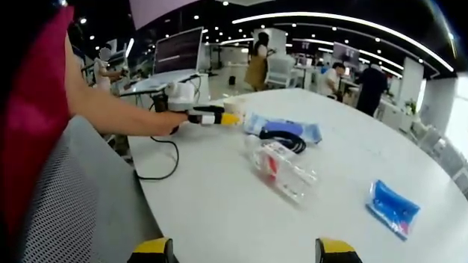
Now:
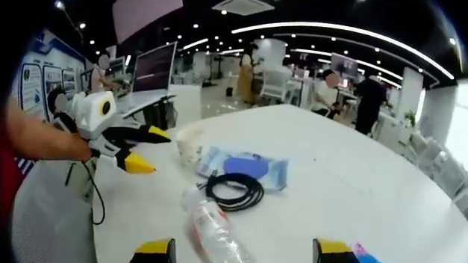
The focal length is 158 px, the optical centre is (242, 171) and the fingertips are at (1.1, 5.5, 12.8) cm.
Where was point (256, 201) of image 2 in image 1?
[302, 148]
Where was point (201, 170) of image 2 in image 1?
[249, 129]
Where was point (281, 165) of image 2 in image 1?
[313, 126]
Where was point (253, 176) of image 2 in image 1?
[294, 133]
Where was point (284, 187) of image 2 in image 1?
[319, 141]
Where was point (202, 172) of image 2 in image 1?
[250, 131]
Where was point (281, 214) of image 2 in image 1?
[321, 160]
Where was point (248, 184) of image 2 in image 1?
[292, 139]
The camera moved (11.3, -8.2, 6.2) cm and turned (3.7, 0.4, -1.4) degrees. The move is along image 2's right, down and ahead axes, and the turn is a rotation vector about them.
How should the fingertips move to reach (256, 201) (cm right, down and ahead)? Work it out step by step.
Match in image 1: (302, 148)
Lens distortion: too large to triangulate
Depth by eye: about 29.0 cm
Right of the camera = (x - centre x) * depth / focal length = (256 - 242) * 29.0 / 158 = 2.6 cm
Down from the camera = (y - centre y) * depth / focal length = (201 - 171) * 29.0 / 158 = 5.5 cm
Offset = (right, down, depth) - fingertips = (2.6, 5.5, 29.0) - (1.1, 5.5, 12.8) = (1.5, 0.0, 16.2) cm
If I closed now, would that point be between the fingertips? no
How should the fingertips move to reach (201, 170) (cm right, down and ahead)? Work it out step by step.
Match in image 1: (249, 129)
Lens distortion: small
Corrected for the turn = (249, 129) rotated by (-3.7, -0.4, 1.4) degrees = (249, 140)
Parallax in x = 249 - 201 = 48 px
Pixels from centre = 249 - 242 = 7 px
Depth = (focal length * move right - pixels from centre * move ahead) / parallax = (158 * 11.3 - 7 * 6.2) / 48 = (1785.4 - 43.4) / 48 = 1742 / 48 = 36.3 cm
Right of the camera = (x - centre x) * depth / focal length = (201 - 242) * 36.3 / 158 = -9.4 cm
Down from the camera = (y - centre y) * depth / focal length = (170 - 171) * 36.3 / 158 = -0.2 cm
Offset = (right, down, depth) - fingertips = (-9.4, -0.2, 36.3) - (1.1, 5.5, 12.8) = (-10.5, -5.7, 23.5) cm
If I closed now, would that point be between the fingertips? no
